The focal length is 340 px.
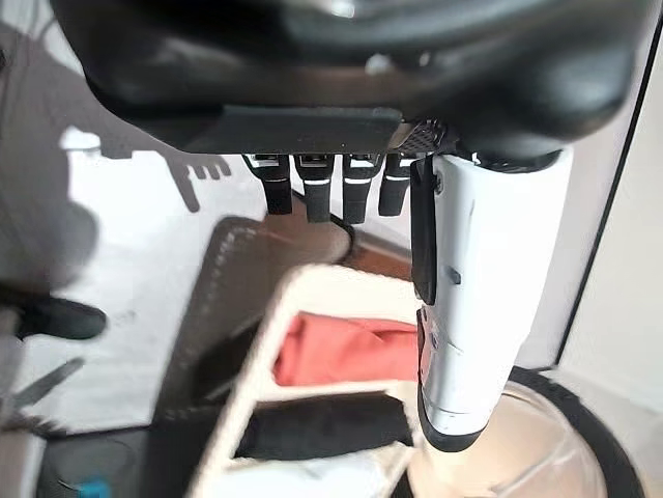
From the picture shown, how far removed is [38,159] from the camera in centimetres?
44.0

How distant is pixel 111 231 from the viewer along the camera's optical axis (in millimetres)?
500

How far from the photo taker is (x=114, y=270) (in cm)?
51.1

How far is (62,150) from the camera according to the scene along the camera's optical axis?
452 millimetres

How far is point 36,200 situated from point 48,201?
0.46 inches

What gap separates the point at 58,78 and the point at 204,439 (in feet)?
1.95

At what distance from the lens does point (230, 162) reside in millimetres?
576

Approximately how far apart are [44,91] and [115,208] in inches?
6.44

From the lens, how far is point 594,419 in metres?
0.55

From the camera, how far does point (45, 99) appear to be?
0.43 meters

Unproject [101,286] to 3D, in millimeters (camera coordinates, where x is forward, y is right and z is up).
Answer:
(506, -357, -64)

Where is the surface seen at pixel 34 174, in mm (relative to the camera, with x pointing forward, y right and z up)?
(441, -399, 90)

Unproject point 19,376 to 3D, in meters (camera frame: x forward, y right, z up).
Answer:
(0.472, -0.450, -0.185)

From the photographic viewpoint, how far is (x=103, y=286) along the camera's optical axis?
50.7 centimetres

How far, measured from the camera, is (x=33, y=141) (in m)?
0.43
